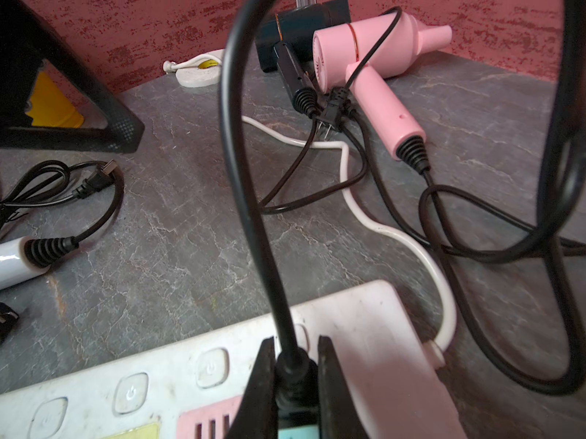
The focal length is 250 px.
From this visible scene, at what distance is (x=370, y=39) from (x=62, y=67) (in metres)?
0.284

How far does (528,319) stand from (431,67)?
316 millimetres

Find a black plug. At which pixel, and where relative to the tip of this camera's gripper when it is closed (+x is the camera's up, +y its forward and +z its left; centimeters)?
[292, 365], offset (0.7, -1.9, 0.4)

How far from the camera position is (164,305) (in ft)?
0.614

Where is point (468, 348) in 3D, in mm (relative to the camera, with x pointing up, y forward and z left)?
(-68, 137, -100)

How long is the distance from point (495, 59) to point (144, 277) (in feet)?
1.590

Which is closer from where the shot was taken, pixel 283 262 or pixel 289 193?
pixel 283 262

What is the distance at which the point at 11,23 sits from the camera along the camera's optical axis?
10.9 centimetres

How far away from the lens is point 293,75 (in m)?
0.308

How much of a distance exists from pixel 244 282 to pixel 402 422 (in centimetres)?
12.3

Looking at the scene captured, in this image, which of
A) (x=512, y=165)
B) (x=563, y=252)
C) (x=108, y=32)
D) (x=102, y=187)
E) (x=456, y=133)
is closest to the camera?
(x=563, y=252)

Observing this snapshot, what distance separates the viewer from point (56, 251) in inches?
8.61

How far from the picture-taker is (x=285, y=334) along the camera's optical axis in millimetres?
74

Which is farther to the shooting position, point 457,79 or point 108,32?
point 108,32

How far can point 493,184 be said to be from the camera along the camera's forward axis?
19.9 centimetres

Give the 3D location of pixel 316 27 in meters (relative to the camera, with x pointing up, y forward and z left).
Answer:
(0.270, 0.366, -0.036)

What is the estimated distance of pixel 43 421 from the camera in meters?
0.128

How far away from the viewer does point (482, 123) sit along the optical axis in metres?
0.244
